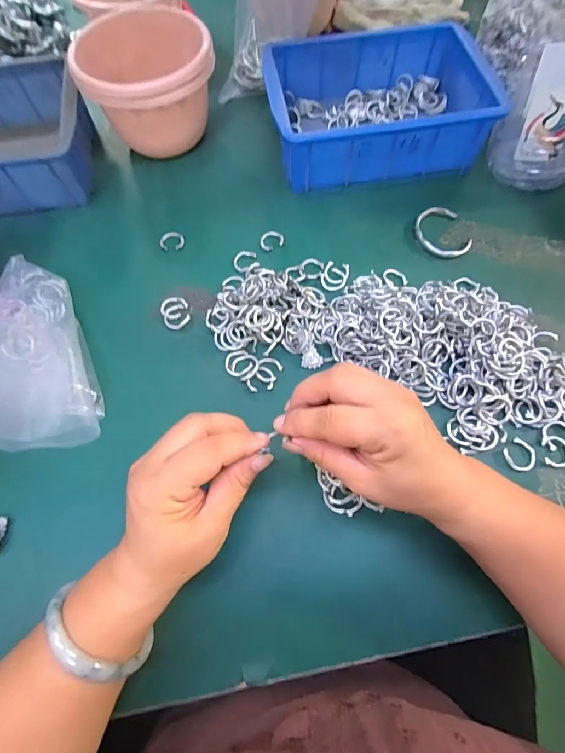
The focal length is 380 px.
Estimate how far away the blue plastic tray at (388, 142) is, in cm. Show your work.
Edges: (273, 120), (505, 90)
Real size ≈ 27.6 cm
Apparent size = √((505 - 273)² + (120 - 90)²) = 234 px
Depth = focal length × real size / apparent size = 380 × 27.6 / 234 = 44.8 cm
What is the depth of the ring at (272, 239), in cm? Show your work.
Edges: (259, 241), (284, 241)
Real size ≈ 2.7 cm
Apparent size = 284 - 259 = 25 px
Depth = focal length × real size / apparent size = 380 × 2.7 / 25 = 41.0 cm
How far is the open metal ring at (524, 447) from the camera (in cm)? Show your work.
Edges: (518, 437), (518, 472)
Real size ≈ 2.9 cm
Apparent size = 472 - 437 = 35 px
Depth = focal length × real size / apparent size = 380 × 2.9 / 35 = 31.5 cm
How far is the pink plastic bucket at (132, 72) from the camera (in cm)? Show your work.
Edges: (149, 4), (149, 158)
Real size ≈ 17.9 cm
Apparent size = 158 - 4 = 154 px
Depth = focal length × real size / apparent size = 380 × 17.9 / 154 = 44.2 cm
